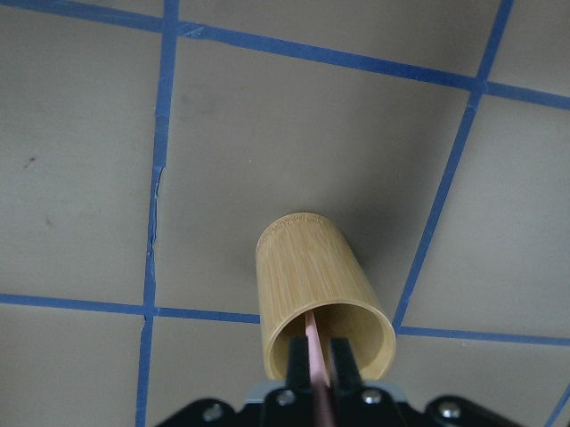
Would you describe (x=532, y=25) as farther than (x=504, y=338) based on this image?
No

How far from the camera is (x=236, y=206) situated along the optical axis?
344 millimetres

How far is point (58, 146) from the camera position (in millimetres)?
310

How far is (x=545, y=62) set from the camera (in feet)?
1.057

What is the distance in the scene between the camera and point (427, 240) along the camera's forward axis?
0.377m

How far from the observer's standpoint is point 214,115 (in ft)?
1.025

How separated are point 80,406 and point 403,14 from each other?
0.460 m

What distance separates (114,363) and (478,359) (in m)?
0.374

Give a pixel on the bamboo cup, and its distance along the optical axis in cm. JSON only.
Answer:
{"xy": [312, 277], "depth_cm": 25.9}

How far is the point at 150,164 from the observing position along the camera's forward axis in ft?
1.056

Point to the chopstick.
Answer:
(311,330)

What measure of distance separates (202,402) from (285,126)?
9.61 inches

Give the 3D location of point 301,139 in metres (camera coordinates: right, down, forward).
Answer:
(0.011, -0.059, 0.327)

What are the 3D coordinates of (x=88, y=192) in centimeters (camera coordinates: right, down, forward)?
(-15.6, -1.7, 32.6)

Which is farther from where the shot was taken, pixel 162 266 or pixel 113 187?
pixel 162 266

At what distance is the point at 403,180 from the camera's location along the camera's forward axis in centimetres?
35.0

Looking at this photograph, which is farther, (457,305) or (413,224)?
(457,305)

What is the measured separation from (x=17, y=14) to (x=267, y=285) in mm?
247

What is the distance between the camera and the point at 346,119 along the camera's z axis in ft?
1.063
